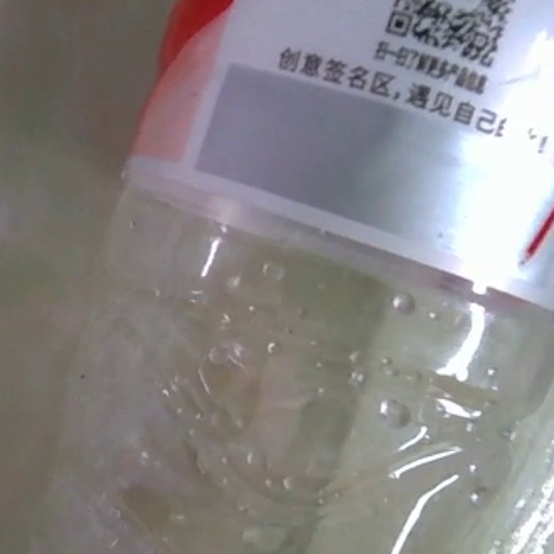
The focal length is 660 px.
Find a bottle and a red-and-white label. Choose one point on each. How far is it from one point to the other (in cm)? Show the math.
Bottle: pixel (388, 147), depth ≈ 7.0 cm
Red-and-white label: pixel (447, 111), depth ≈ 6.9 cm
Offset in the image plane ≈ 0.7 cm
Depth offset = 7.0 − 6.9 = 0.1 cm
Distance = √(offset in the image plane² + depth offset²) = √(0.7² + 0.1²) = 0.7 cm
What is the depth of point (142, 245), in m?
0.13
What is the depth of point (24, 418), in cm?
13.3
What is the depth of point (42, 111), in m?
0.13
